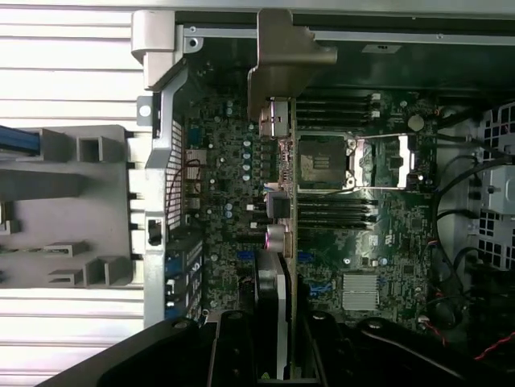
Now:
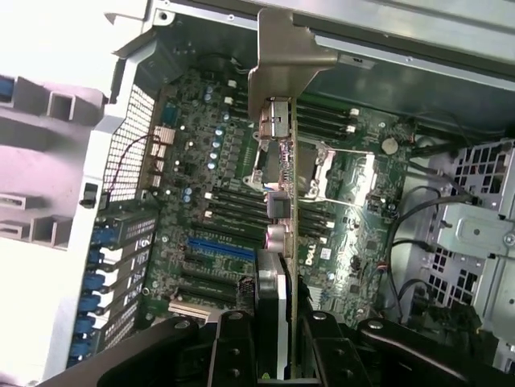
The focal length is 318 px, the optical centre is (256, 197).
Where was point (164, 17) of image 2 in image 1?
[193, 43]
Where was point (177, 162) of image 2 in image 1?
[212, 180]
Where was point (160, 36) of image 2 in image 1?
[189, 63]
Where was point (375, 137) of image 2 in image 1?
[399, 117]
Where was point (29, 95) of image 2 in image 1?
[54, 145]
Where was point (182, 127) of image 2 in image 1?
[210, 146]
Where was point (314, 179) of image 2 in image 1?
[348, 170]
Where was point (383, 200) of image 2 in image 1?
[420, 177]
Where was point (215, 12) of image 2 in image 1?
[240, 29]
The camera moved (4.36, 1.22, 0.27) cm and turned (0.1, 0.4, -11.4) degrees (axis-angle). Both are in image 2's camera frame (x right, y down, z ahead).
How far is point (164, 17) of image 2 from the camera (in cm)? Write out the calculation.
Same point in image 1: (193, 43)
Lens distortion: small
With the camera's turn undone = (193, 43) rotated by (-0.1, -0.4, 11.4) degrees = (222, 34)
Parallax in x = 222 − 164 = 58 px
Pixels from centre = 222 − 256 = -34 px
Depth = (focal length × move right − pixels from centre × move ahead) / parallax = (318 × 4.36 − (-34) × 0.27) / 58 = (1386.48 − (-9.18)) / 58 = 1395.66 / 58 = 24.1 cm
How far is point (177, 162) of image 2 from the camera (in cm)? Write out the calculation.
Same point in image 1: (212, 180)
Lens distortion: small
With the camera's turn undone = (212, 180) rotated by (-0.1, -0.4, 11.4) degrees = (214, 172)
Parallax in x = 214 − 177 = 37 px
Pixels from centre = 214 − 256 = -42 px
Depth = (focal length × move right − pixels from centre × move ahead) / parallax = (318 × 4.36 − (-42) × 0.27) / 37 = (1386.48 − (-11.34)) / 37 = 1397.82 / 37 = 37.8 cm
